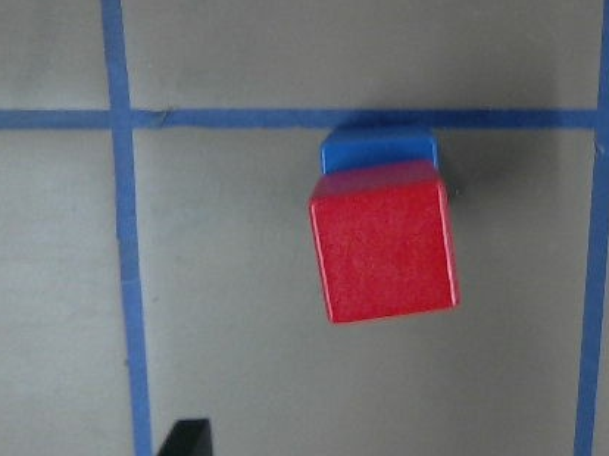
Query: how much do we translate the arm in the plane perpendicular to the gripper's axis to target the blue block at (347,149)
Give it in inches.
Result: 0.8 inches left / 2.3 inches up
Query: What forward advance puts the fingertips level with the blue block at (347,149), in inches?
Result: 5.4 inches
Query: How far apart are the fingertips and the red block at (380,218), in inches?
Result: 4.0 inches
